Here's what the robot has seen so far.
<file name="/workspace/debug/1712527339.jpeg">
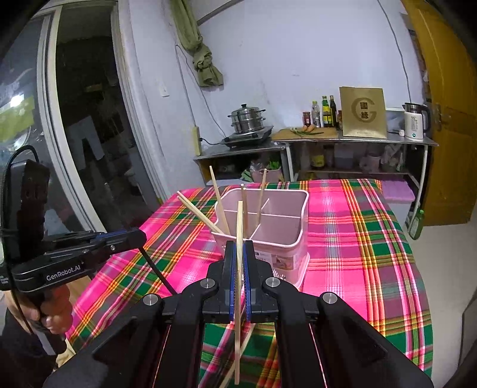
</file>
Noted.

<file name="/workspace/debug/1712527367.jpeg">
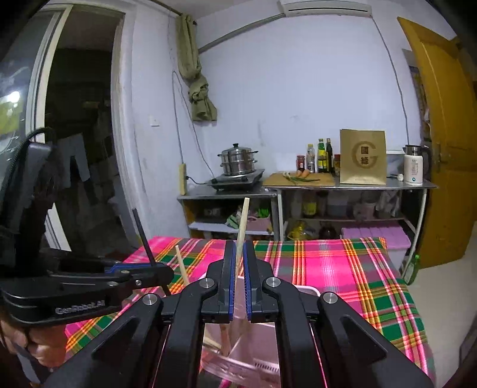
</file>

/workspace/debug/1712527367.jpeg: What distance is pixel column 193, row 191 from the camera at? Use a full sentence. Looking through the camera, pixel column 193, row 191 is about 1385 mm away.
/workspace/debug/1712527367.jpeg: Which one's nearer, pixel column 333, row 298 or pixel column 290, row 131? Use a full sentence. Of pixel column 333, row 298 and pixel column 290, row 131, the one in front from the camera's view is pixel column 333, row 298.
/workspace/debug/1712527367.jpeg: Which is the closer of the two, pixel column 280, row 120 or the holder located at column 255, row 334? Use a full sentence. Between pixel column 280, row 120 and the holder located at column 255, row 334, the lens is nearest to the holder located at column 255, row 334.
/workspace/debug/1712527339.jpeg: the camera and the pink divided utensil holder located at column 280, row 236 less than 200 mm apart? No
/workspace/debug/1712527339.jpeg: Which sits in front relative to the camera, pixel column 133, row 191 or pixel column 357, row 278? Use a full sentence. Comparing pixel column 133, row 191 with pixel column 357, row 278, the nearer to the camera is pixel column 357, row 278.
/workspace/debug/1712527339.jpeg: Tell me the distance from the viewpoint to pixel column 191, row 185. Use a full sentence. Pixel column 191, row 185 has a depth from the camera of 1434 mm.
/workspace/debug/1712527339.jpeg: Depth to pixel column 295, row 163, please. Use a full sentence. The distance from the camera to pixel column 295, row 163 is 1258 mm.
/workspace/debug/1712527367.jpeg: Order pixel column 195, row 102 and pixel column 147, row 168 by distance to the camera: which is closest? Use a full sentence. In the comparison between pixel column 195, row 102 and pixel column 147, row 168, the closer to the camera is pixel column 147, row 168.
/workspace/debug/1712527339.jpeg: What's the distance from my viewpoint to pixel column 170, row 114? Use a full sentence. The estimated depth of pixel column 170, row 114 from the camera is 1170 mm.
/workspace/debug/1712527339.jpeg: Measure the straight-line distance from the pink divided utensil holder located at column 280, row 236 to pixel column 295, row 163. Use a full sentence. Pixel column 295, row 163 lies at a distance from the pink divided utensil holder located at column 280, row 236 of about 1087 mm.
